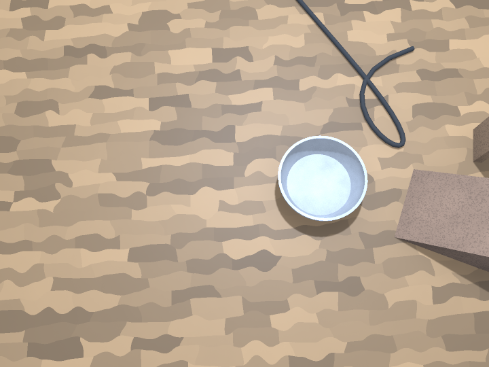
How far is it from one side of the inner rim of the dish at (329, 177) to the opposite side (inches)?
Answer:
4.0in.
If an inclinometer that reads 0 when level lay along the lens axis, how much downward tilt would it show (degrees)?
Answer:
72 deg.
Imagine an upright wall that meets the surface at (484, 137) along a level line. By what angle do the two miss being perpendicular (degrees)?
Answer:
90 deg.
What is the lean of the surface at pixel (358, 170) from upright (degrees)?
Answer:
16 deg.
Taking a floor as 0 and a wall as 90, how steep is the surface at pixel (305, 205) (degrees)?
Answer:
0 deg.
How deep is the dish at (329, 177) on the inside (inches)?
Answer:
1.1in.
